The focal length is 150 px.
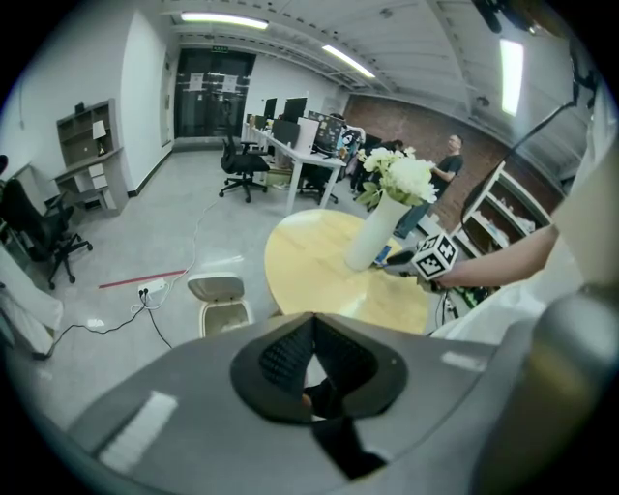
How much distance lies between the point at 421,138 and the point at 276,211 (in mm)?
3563

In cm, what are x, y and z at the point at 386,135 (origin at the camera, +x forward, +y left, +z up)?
(308.8, -195.7, 269.8)

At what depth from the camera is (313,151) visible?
1.501 meters

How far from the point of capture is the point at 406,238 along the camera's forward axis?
2357 mm

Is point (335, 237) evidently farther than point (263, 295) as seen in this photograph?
No

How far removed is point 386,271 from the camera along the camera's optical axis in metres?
0.412

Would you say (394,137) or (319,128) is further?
(394,137)

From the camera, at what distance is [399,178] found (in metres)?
0.234

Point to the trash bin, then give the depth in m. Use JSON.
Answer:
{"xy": [223, 307], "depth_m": 0.546}

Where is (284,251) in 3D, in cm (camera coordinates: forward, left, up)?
(41.6, 7.7, -3.8)

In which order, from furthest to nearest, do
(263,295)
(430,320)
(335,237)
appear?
(430,320)
(263,295)
(335,237)

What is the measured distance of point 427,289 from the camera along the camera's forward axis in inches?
12.92

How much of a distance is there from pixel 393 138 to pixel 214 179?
13.331 ft

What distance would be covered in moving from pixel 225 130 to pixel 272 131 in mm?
2777

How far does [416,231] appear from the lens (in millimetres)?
2765

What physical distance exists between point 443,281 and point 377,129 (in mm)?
4533

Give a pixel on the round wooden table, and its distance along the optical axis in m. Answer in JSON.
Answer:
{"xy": [310, 256], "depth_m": 0.432}

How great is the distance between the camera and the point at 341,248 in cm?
49.6

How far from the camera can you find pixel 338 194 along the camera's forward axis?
2.773m
